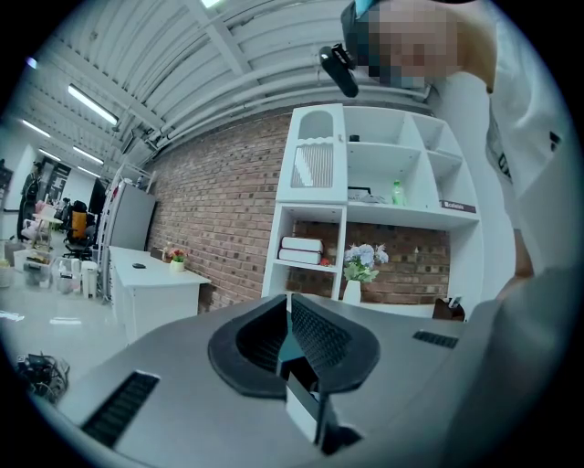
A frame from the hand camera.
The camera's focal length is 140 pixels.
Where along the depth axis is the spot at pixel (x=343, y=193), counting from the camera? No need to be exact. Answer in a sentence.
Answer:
I'd estimate 51 cm.
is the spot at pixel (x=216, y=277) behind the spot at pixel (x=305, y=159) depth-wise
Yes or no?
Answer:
yes
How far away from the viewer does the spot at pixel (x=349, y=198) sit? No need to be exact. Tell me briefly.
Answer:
Roughly 73 cm.
